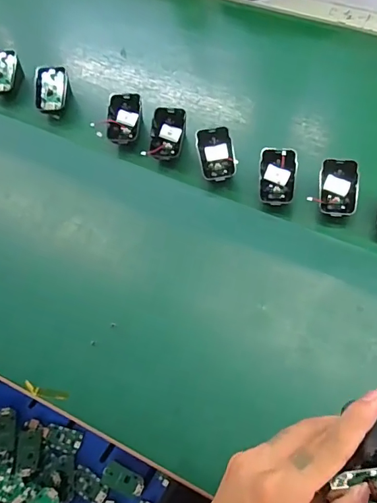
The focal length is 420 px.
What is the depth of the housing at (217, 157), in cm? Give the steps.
Endpoints: (209, 128), (223, 181)
Real size ≈ 7.0 cm
Size in pixels = √((223 - 209)² + (181 - 128)²) = 55 px
Distance = focal length · real size / size in pixels = 420 · 7.0 / 55 = 53.5 cm
